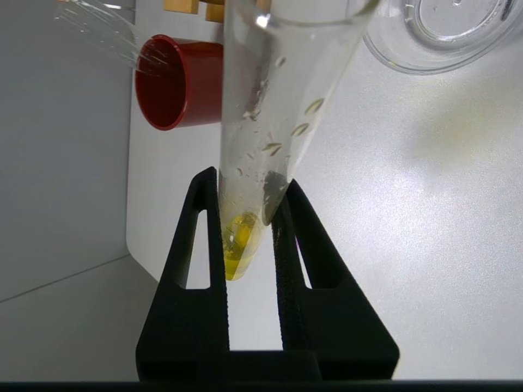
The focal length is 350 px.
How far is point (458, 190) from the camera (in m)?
0.241
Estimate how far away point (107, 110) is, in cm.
50.1
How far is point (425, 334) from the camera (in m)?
0.279
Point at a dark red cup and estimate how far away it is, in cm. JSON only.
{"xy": [170, 79], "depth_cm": 34.6}
